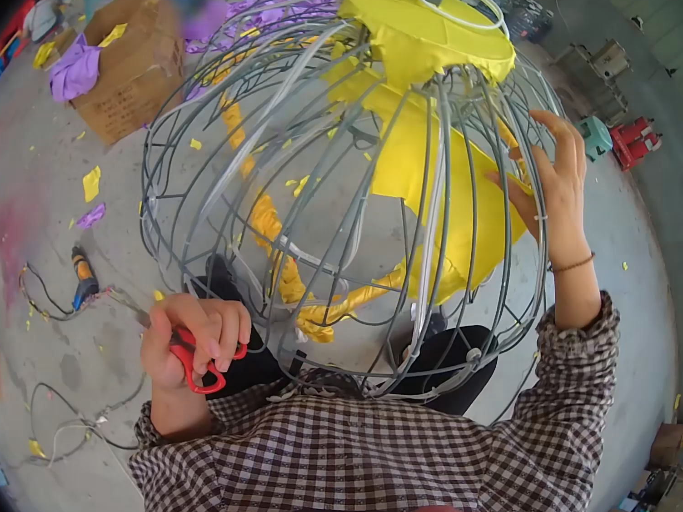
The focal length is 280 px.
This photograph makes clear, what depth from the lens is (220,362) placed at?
199mm

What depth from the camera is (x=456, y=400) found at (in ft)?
1.558

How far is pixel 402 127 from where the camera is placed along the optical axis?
0.953 ft

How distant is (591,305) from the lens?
0.219 metres

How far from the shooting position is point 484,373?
0.489 meters

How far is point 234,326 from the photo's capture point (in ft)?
0.687
